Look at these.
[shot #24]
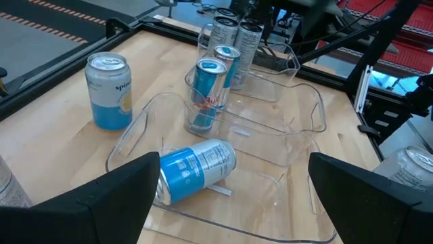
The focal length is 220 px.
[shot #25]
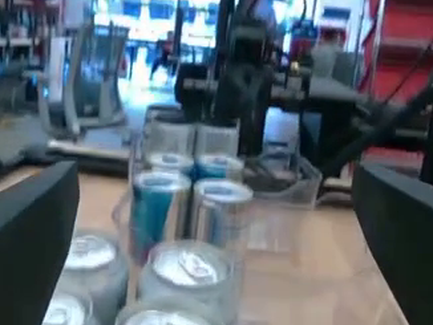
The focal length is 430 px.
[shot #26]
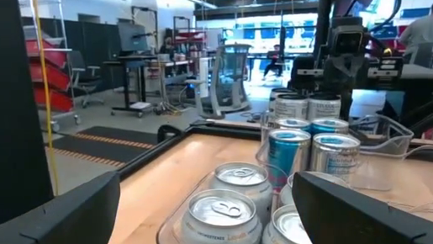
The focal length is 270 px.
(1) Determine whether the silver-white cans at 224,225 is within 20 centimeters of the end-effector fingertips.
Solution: yes
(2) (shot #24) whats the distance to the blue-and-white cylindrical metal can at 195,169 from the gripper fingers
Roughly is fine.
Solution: about 19 centimeters
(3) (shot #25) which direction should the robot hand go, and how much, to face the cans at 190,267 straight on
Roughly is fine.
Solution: left 1 centimeter; down 13 centimeters
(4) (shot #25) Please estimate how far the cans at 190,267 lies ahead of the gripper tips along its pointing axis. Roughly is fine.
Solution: about 12 centimeters
